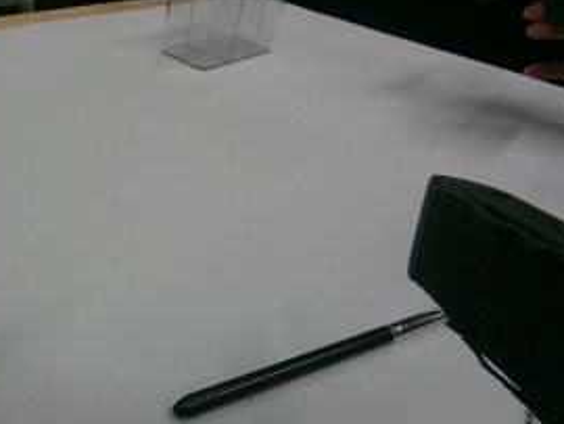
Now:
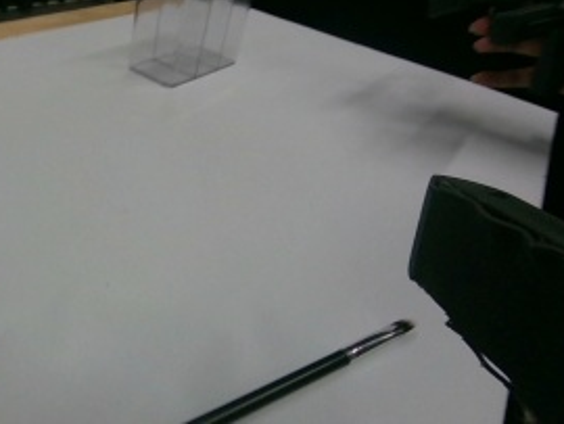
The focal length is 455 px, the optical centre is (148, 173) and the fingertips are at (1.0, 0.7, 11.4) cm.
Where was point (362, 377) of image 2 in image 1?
[407, 356]
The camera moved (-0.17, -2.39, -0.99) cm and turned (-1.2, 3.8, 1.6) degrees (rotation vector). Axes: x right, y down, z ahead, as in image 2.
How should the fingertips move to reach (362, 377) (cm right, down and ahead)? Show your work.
Same point in image 1: (407, 356)
Lens distortion: small
Corrected for the turn = (407, 356) rotated by (1.2, -3.8, -1.6) degrees = (371, 332)
Shift in y = 332 - 377 = -45 px
Pixels from centre = 332 - 173 = 159 px
Depth = (focal length · move down - pixels from centre · move ahead) / shift = (455 · (-2.39) - 159 · (-0.99)) / (-45) = (-1087.45 - (-157.41)) / (-45) = -930.04 / (-45) = 20.7 cm
Right of the camera = (x - centre x) · depth / focal length = (362 - 148) · 20.7 / 455 = 9.7 cm
Down from the camera = (y - centre y) · depth / focal length = (377 - 173) · 20.7 / 455 = 9.3 cm
Offset = (right, down, depth) - fingertips = (9.7, 9.3, 20.7) - (1.0, 0.7, 11.4) = (8.7, 8.6, 9.3) cm
Between the fingers? no
